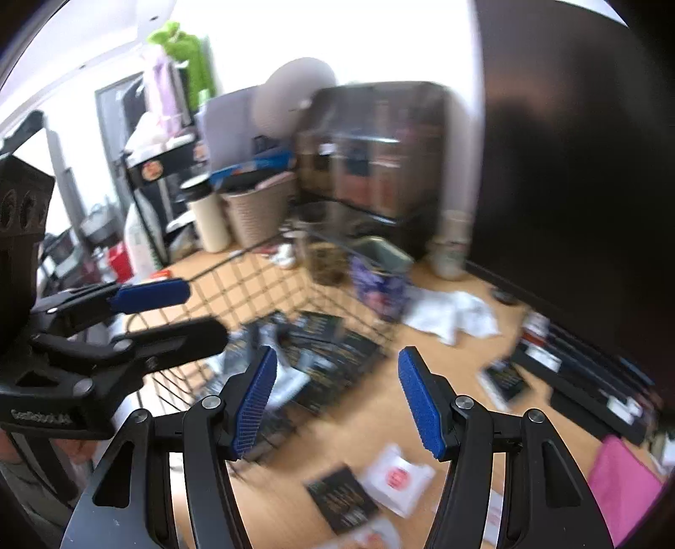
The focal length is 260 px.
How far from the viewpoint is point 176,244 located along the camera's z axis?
63.3 centimetres

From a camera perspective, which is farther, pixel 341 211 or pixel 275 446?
pixel 341 211

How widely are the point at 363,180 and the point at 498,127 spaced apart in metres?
0.224

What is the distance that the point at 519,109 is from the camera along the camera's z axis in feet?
0.490

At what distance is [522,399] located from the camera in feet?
0.804

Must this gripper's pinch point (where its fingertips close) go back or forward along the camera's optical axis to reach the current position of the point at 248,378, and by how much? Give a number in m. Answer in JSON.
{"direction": "back", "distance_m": 0.039}

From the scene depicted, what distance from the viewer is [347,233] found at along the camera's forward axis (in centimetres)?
42.2

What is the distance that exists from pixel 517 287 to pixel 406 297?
0.161m

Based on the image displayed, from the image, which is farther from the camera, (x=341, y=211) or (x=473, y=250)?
(x=341, y=211)

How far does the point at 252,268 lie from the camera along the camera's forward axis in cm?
51.6

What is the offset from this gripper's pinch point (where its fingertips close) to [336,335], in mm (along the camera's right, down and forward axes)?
(-1, 31, 205)

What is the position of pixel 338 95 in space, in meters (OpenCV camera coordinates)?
(0.004, -0.338, 0.377)

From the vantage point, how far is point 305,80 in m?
0.396

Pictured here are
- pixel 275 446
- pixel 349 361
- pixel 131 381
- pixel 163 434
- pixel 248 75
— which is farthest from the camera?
pixel 248 75

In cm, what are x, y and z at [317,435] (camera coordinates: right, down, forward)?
(-2.2, 16.7, 25.4)

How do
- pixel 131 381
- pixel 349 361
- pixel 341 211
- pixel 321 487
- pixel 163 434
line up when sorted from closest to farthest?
1. pixel 163 434
2. pixel 131 381
3. pixel 321 487
4. pixel 349 361
5. pixel 341 211

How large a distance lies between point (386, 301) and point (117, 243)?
2.972m

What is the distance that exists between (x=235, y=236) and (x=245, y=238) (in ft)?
0.266

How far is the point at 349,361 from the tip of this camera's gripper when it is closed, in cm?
17.9

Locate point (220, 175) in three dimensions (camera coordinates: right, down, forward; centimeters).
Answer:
(-25.1, -23.2, 48.4)

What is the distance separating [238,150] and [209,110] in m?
0.131

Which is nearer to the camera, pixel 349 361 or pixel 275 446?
pixel 275 446

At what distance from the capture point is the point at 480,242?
0.864 feet

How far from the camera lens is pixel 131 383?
0.274 feet

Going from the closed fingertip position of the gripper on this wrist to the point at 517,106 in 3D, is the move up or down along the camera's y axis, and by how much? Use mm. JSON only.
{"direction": "up", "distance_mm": 196}

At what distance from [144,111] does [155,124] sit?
2.331 feet

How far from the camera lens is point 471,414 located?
2.54 inches
